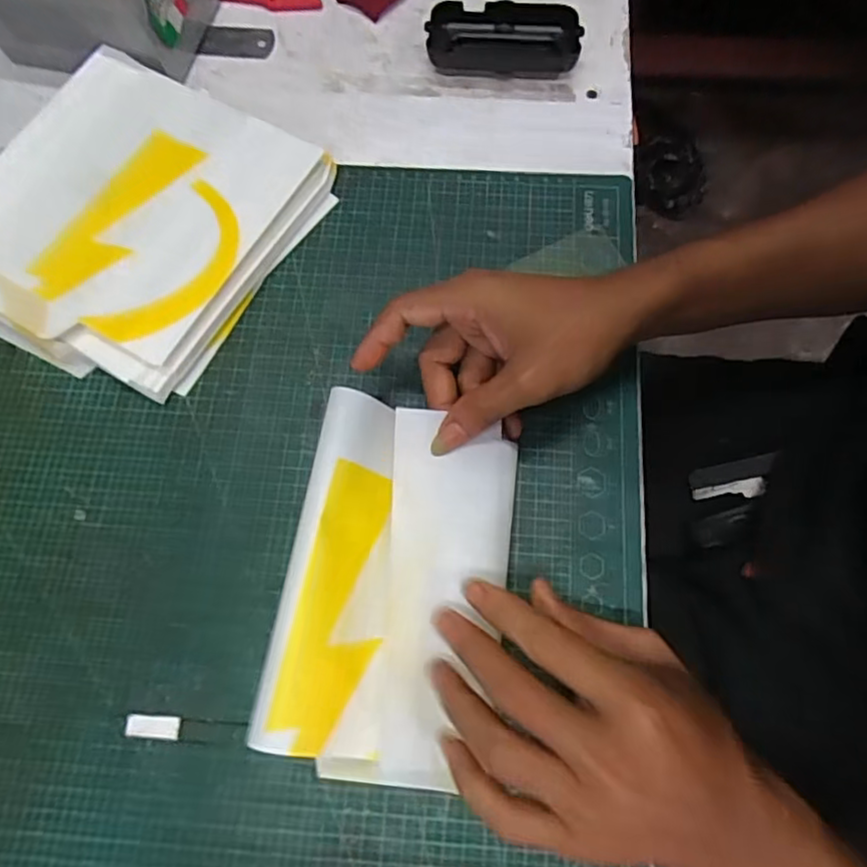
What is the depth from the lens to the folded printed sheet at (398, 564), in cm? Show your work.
Edge pixels: (436, 412), (345, 782)
Actual span across the view ≈ 19.3 cm
Apparent span = √((436 - 345)² + (782 - 412)²) = 381 px
Focal length ≈ 620 px
Depth = focal length · actual span / apparent span = 620 · 19.3 / 381 = 31.4 cm
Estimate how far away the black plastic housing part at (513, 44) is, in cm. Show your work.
Edge pixels: (426, 37), (581, 41)
Actual span across the view ≈ 11.6 cm
Apparent span = √((581 - 426)² + (41 - 37)²) = 155 px
Depth = focal length · actual span / apparent span = 620 · 11.6 / 155 = 46.4 cm
